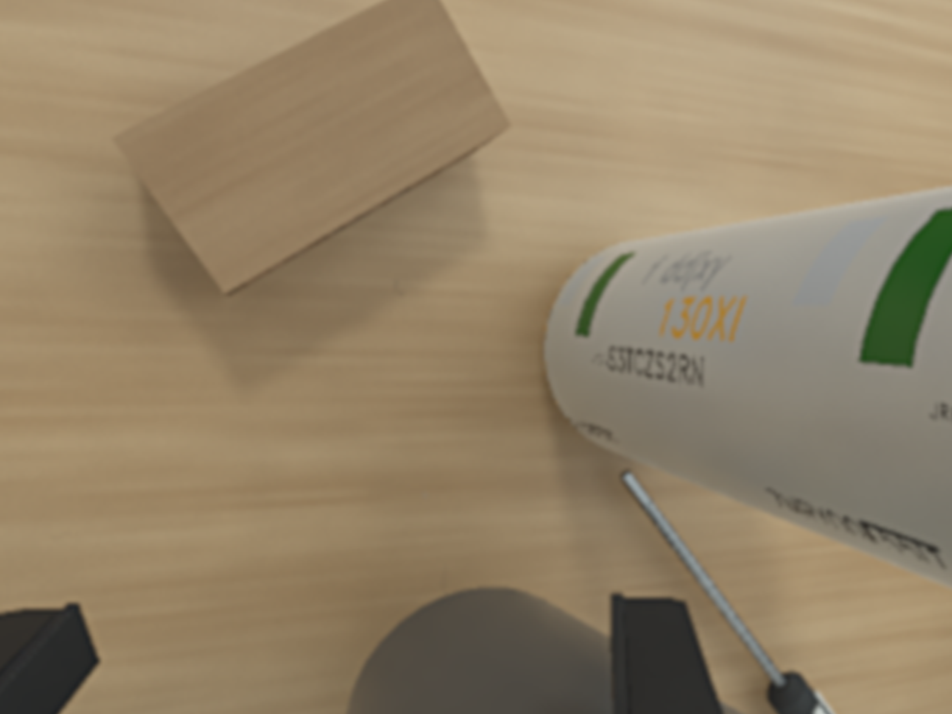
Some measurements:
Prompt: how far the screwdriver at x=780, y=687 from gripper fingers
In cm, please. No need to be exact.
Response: roughly 17 centimeters

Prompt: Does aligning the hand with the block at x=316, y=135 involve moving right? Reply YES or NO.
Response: NO

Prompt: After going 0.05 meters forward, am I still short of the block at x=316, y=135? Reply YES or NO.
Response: YES

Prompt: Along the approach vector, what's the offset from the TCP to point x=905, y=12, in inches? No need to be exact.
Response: roughly 7 inches

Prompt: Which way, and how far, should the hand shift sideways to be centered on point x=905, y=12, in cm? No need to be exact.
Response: right by 11 centimeters

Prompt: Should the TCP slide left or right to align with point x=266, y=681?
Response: left

